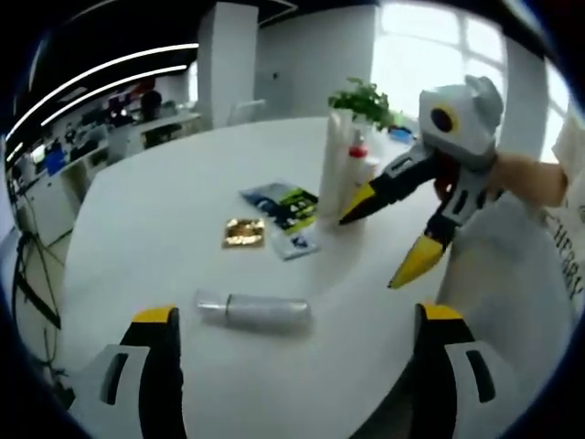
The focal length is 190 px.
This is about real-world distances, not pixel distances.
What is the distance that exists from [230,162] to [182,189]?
0.616 feet

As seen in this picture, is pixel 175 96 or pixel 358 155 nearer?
pixel 358 155

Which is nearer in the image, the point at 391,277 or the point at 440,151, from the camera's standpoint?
the point at 440,151

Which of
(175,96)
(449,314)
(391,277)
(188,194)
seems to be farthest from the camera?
(175,96)

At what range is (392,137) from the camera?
1.104 m

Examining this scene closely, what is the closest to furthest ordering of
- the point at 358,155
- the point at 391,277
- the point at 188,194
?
the point at 391,277 → the point at 358,155 → the point at 188,194

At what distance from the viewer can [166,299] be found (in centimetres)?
19.1

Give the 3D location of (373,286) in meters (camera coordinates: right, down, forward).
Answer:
(0.101, 0.089, 0.231)

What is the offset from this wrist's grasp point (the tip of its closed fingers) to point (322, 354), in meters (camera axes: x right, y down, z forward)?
(0.028, 0.087, 0.038)

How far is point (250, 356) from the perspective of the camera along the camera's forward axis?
15.6 cm

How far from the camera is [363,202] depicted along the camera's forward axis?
187mm

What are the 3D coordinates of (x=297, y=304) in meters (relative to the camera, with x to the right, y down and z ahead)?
(0.001, 0.087, 0.186)

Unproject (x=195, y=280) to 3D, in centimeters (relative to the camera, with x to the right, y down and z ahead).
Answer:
(-13.3, 8.0, 22.2)

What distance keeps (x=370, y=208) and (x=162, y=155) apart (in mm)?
829

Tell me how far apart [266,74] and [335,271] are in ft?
12.481

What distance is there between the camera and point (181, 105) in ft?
9.500

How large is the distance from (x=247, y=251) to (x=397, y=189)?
8.32 inches

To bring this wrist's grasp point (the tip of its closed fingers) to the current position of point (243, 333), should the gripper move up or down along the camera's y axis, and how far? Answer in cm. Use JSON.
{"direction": "down", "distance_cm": 7.0}

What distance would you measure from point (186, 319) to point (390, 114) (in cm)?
124.3

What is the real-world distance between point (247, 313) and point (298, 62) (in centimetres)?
342.9

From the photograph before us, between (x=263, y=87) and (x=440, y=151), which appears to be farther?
(x=263, y=87)

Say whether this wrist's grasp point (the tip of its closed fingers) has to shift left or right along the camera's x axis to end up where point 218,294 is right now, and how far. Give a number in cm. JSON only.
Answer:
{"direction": "left", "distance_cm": 8.5}

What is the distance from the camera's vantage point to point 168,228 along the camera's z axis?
29.8cm

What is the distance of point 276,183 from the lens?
1.435 feet

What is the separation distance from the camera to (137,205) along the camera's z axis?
0.349 m

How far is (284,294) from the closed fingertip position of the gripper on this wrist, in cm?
10.4

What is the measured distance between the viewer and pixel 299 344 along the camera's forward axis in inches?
6.71
